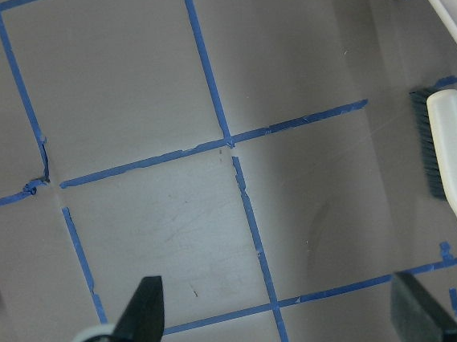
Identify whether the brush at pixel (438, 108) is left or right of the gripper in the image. right
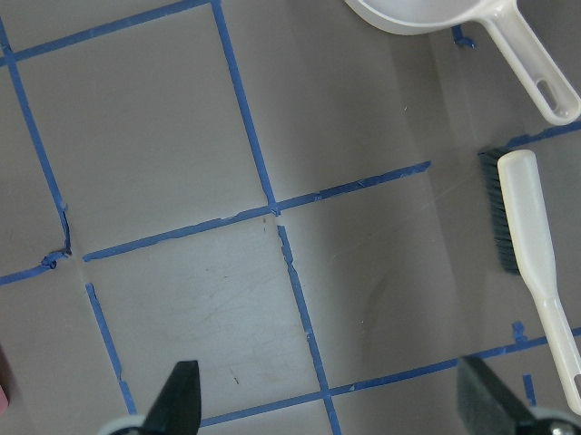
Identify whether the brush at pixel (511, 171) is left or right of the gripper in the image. right
